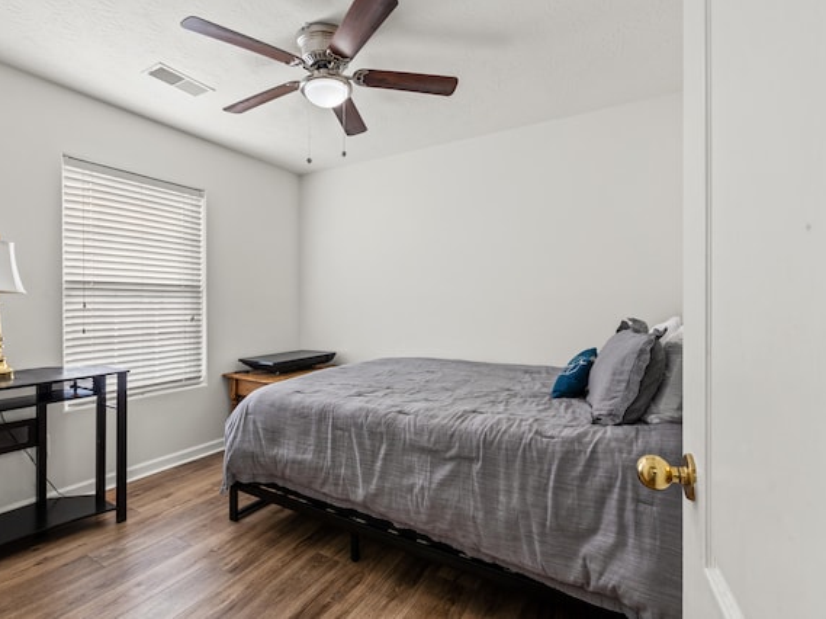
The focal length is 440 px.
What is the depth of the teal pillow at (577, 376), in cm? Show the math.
Endpoints: (596, 348), (551, 397)
Physical size ≈ 32.2 cm
Size in the image = √((596 - 551)² + (397 - 348)²) = 67 px
Distance = focal length · physical size / size in the image = 440 · 32.2 / 67 = 211.5 cm
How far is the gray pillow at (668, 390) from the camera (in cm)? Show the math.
Endpoints: (666, 342), (665, 423)
Physical size ≈ 30.6 cm
Size in the image = √((666 - 665)² + (423 - 342)²) = 81 px
Distance = focal length · physical size / size in the image = 440 · 30.6 / 81 = 166.2 cm
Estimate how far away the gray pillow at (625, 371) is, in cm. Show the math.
Endpoints: (624, 329), (624, 424)
Physical size ≈ 36.2 cm
Size in the image = 424 - 329 = 95 px
Distance = focal length · physical size / size in the image = 440 · 36.2 / 95 = 167.7 cm
